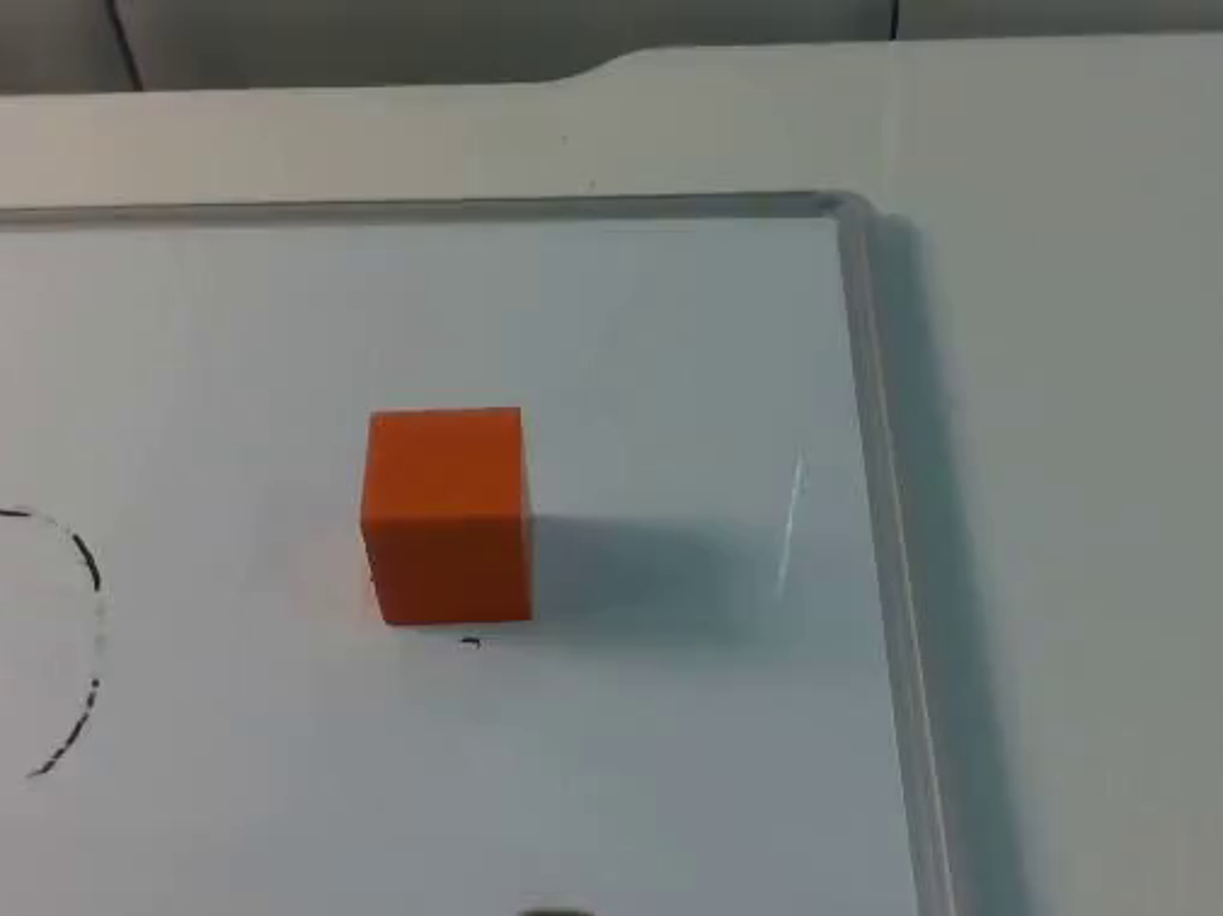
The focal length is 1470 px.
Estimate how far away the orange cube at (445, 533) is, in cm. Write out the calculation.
Physical size ≈ 6.7 cm
Endpoints: (441, 410), (448, 621)
Size in the image = sqrt((448 - 441)^2 + (621 - 410)^2) = 211 px
Distance from the camera = focal length * physical size / size in the image = 1470 * 6.7 / 211 = 46.7 cm
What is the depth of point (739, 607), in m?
0.49
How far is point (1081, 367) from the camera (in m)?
0.56
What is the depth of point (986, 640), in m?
0.48
